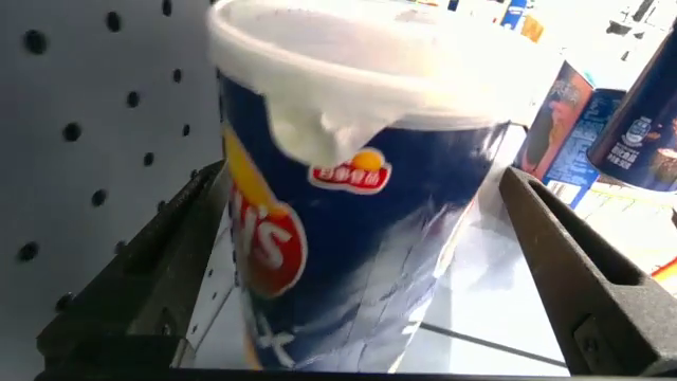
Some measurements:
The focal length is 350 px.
pixel (101, 326) camera range (mm): 66
pixel (172, 305) camera range (mm): 83
pixel (480, 235) camera range (mm): 306
pixel (216, 169) camera range (mm): 114
pixel (524, 333) camera range (mm): 235
